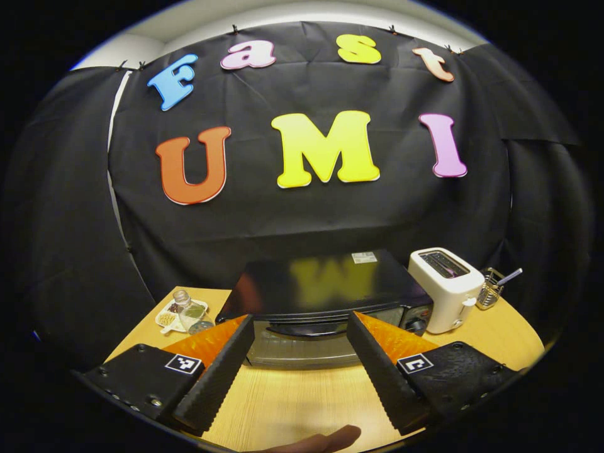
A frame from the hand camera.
camera to point (x=385, y=336) distance pls
about 9.8 centimetres
Tell me the distance from the viewpoint to point (x=147, y=207).
about 62.1 centimetres
Estimate how far point (x=385, y=336) lies from point (x=180, y=123) in the physical scene.
about 88.3 centimetres
